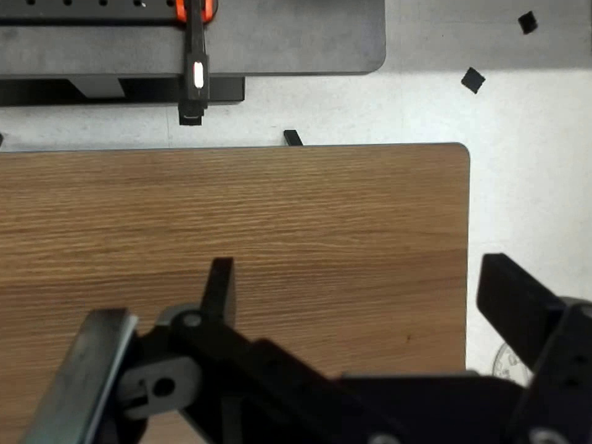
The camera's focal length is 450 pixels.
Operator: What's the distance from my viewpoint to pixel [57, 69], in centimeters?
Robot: approx. 35.3 centimeters
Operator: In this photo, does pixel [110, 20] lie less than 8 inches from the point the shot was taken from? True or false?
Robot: false
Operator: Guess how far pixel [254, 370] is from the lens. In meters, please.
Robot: approx. 0.090 meters
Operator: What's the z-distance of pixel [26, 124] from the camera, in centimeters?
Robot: approx. 99.6 centimeters
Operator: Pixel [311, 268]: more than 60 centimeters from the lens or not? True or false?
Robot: false
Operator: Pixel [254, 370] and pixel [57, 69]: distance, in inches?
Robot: approx. 13.9 inches
